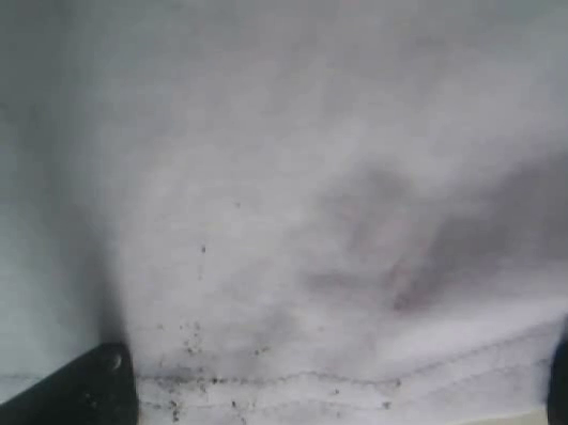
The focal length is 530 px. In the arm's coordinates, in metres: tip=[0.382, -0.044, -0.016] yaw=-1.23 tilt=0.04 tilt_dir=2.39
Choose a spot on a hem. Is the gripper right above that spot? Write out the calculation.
Hem: at (321, 390)
Going straight down, the gripper lands at: (347, 385)
Gap right in the picture: about -0.006 m
Gap up in the picture: about 0.001 m
Picture right, in the arm's axes = (cos(yaw), sin(yaw)) = (cos(-1.23), sin(-1.23)) = (0.334, -0.942)
Picture up, in the arm's axes = (-sin(yaw), cos(yaw)) = (0.942, 0.334)
Move = gap right * picture right + gap up * picture up = -0.006 * (0.334, -0.942) + 0.001 * (0.942, 0.334) = (-0.001, 0.006) m
New position = tip + move = (0.382, -0.044) + (-0.001, 0.006) = (0.381, -0.038) m
Length of the move = sqrt((-0.001)^2 + 0.006^2) = 0.006 m
Lined up (within 0.02 m)? 0.006 < 0.02, so yes
